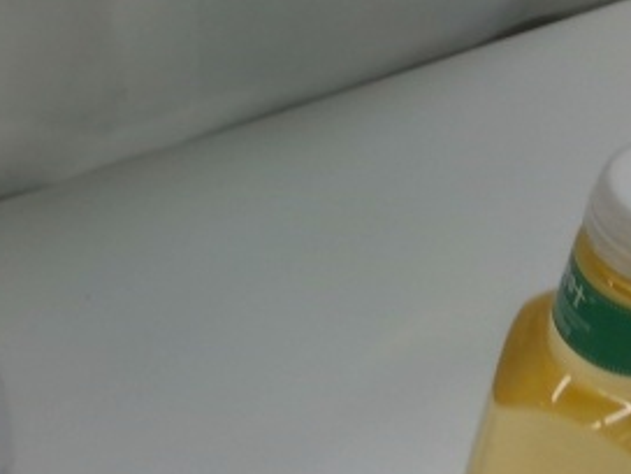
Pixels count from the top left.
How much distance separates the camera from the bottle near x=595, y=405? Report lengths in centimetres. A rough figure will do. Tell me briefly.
Roughly 29 centimetres.
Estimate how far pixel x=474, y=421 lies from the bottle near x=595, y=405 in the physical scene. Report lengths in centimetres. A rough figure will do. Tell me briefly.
Approximately 17 centimetres.
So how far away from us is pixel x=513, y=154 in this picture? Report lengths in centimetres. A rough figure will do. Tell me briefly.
Estimated at 56 centimetres.
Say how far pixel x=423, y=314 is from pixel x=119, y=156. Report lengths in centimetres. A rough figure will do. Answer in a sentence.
I'd say 18 centimetres.
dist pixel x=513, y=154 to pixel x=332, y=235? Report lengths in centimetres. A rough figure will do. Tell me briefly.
About 11 centimetres, straight-line.
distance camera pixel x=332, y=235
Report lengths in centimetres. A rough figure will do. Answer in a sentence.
The camera is 52 centimetres from pixel x=332, y=235.
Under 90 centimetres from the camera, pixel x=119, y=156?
Yes.
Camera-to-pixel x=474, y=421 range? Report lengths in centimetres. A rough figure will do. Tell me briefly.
Depth: 46 centimetres.
